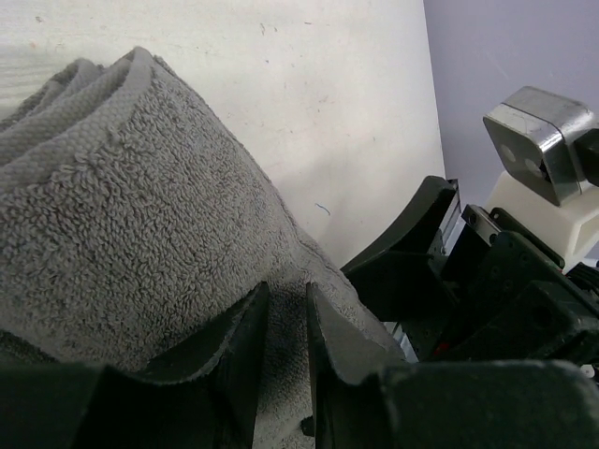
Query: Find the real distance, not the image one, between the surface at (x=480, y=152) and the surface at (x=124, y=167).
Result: Somewhere around 0.699 metres.
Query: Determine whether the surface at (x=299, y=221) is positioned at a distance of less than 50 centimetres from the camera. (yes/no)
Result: Yes
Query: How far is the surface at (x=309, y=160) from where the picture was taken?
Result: That's 0.275 metres.
